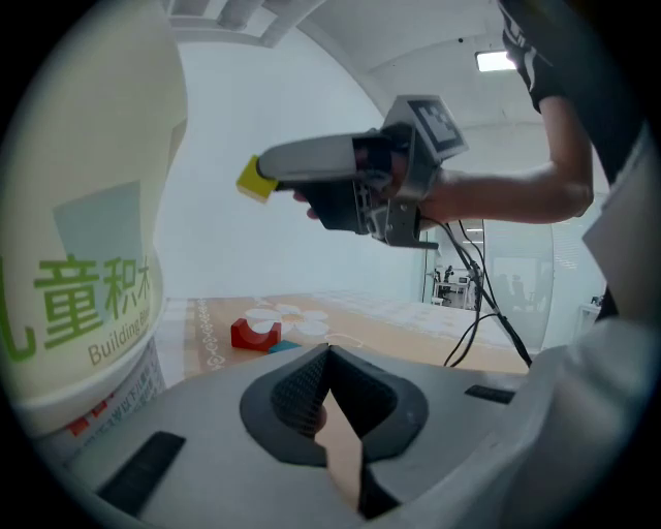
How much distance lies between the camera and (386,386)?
0.050 metres

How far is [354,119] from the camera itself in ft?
2.712

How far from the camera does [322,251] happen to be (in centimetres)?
65.7

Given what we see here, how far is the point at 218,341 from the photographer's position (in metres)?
0.169

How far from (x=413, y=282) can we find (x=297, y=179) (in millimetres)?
2094

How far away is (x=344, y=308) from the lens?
0.429 meters

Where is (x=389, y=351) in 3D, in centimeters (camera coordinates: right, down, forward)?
(8.7, 13.0, 20.5)

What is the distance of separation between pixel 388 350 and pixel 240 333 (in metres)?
0.207

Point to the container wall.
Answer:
(72, 259)

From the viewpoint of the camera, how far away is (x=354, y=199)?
0.513 feet

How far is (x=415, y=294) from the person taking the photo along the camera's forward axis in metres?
2.021

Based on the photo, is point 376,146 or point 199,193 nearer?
point 376,146

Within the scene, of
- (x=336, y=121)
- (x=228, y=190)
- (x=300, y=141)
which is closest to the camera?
(x=300, y=141)

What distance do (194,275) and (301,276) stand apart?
1.139 ft

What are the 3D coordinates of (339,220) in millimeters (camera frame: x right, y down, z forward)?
(10, -50, 174)

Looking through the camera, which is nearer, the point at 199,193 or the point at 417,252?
the point at 199,193

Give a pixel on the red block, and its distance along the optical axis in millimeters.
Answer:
[255, 334], 191 millimeters

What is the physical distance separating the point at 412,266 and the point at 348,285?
1.337m

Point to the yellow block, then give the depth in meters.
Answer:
(255, 179), 0.119 meters

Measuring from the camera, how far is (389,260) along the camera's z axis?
1219 millimetres
